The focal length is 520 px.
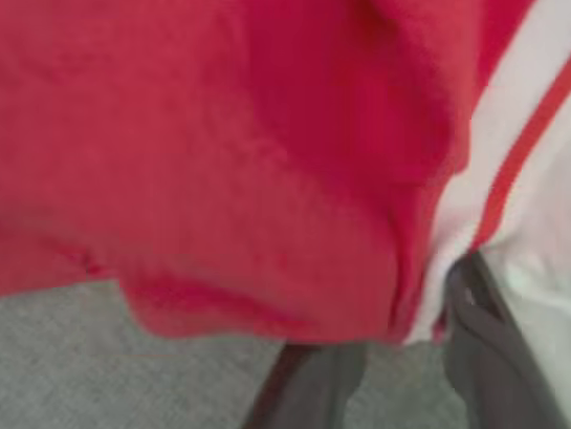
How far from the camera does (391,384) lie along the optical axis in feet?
0.327

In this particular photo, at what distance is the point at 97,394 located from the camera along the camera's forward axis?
116 mm

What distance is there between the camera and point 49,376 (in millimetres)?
118

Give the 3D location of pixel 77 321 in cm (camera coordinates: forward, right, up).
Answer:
(11.5, -4.2, -2.2)

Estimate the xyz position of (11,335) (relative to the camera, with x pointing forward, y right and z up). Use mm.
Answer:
(120, -56, -25)

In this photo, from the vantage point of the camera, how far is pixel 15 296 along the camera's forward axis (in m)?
0.119

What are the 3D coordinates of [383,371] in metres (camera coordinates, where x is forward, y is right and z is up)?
(0.100, 0.019, -0.031)

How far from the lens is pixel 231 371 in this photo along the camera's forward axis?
4.24 inches

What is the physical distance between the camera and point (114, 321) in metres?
0.113

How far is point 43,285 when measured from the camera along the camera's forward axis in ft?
0.367

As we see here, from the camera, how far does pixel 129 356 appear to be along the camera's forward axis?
0.113 m

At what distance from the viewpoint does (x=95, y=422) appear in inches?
4.59
